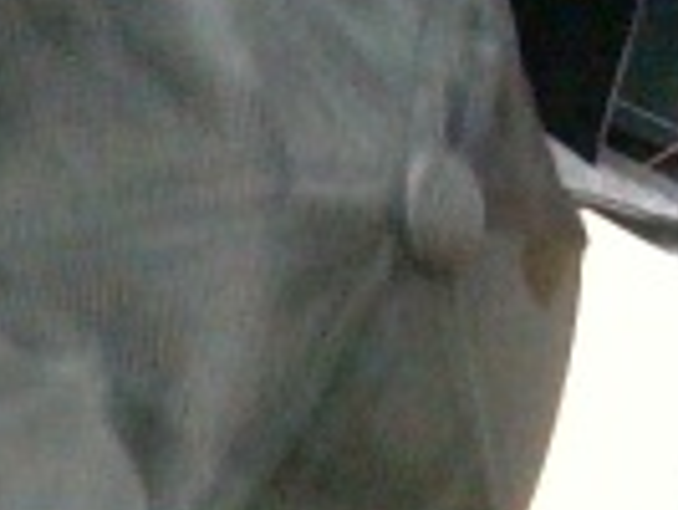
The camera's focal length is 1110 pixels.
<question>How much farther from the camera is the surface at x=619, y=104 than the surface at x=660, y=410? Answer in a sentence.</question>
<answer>The depth of the surface at x=619, y=104 exceeds that of the surface at x=660, y=410 by 1317 mm.</answer>
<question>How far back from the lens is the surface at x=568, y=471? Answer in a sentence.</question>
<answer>Seen from the camera, the surface at x=568, y=471 lies at a depth of 427 mm.</answer>
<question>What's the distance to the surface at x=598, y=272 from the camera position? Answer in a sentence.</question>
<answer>The distance between the camera and the surface at x=598, y=272 comes out to 541 mm.</answer>
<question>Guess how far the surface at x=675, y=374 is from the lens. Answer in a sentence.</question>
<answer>In camera coordinates, the surface at x=675, y=374 has a depth of 484 mm.</answer>
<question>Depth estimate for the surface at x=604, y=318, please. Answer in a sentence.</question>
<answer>Seen from the camera, the surface at x=604, y=318 lies at a depth of 511 mm.</answer>
